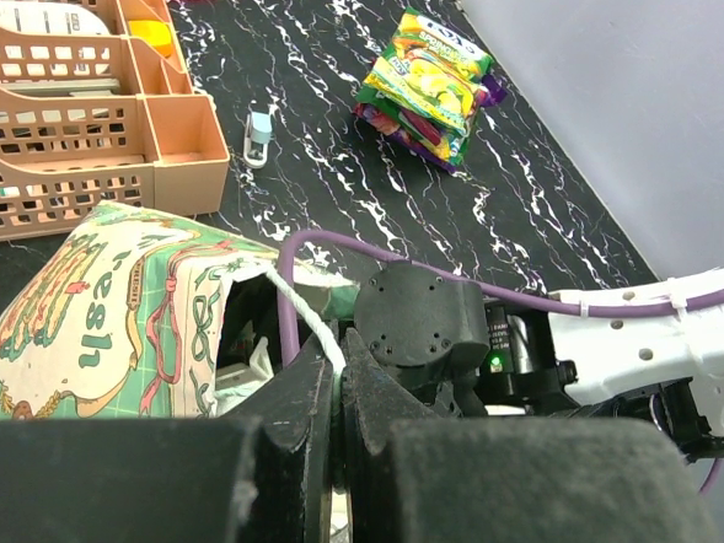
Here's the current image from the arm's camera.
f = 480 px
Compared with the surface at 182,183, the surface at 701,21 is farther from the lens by 19.4 cm.
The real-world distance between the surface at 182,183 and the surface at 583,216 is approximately 58.4 cm.
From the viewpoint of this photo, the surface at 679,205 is 72.9 cm away.
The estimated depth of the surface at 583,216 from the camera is 74.2 cm.
